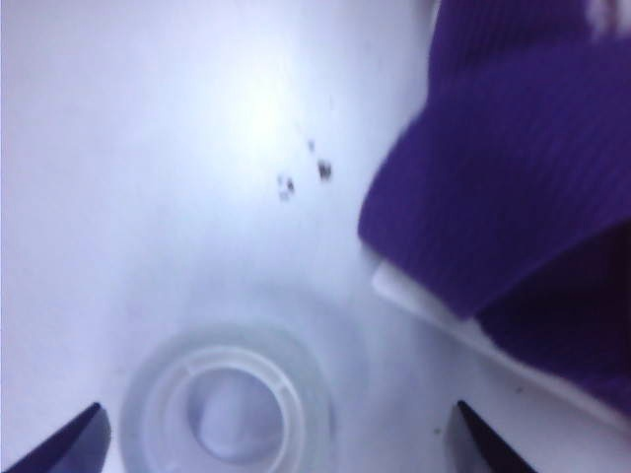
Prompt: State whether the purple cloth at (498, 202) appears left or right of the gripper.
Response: Right

